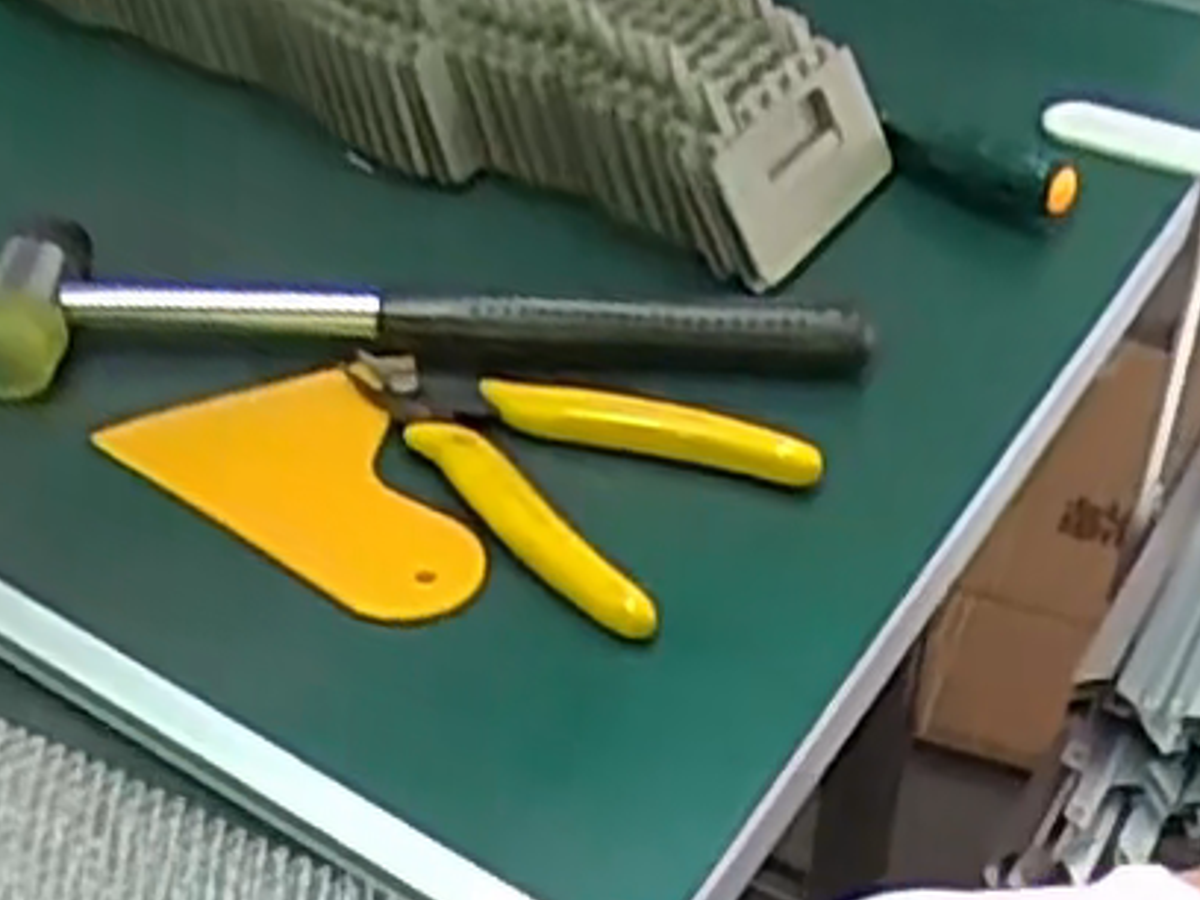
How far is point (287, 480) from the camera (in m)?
0.461
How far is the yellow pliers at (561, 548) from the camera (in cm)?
47.1
